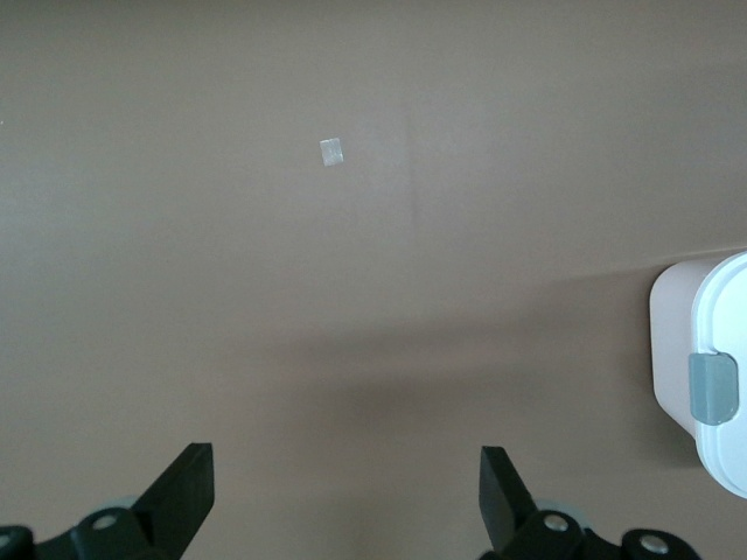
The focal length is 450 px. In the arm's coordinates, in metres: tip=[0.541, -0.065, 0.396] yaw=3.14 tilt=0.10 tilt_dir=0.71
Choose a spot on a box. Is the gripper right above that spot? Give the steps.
Box: pixel (706, 368)
Going straight down, the gripper lands at: (392, 286)
Error right in the picture: about 0.285 m
Error up in the picture: about -0.053 m
Picture right, in the arm's axes = (cos(yaw), sin(yaw)) = (cos(3.14), sin(3.14)) = (-1.000, 0.002)
Picture up, in the arm's axes = (-sin(yaw), cos(yaw)) = (-0.002, -1.000)
Move = error right * picture right + error up * picture up = 0.285 * (-1.000, 0.002) + (-0.053) * (-0.002, -1.000) = (-0.285, 0.054) m
Goal = tip + move = (0.541, -0.065) + (-0.285, 0.054) = (0.256, -0.011) m
Length of the move = sqrt((-0.285)^2 + 0.054^2) = 0.290 m
Lined up (within 0.02 m)? 0.290 >= 0.02, so no
